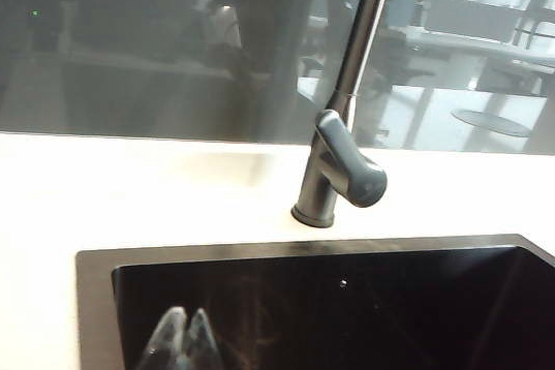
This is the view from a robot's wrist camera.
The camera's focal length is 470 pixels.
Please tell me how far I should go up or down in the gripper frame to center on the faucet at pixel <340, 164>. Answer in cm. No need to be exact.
13 down
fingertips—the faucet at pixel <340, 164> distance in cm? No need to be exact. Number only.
32
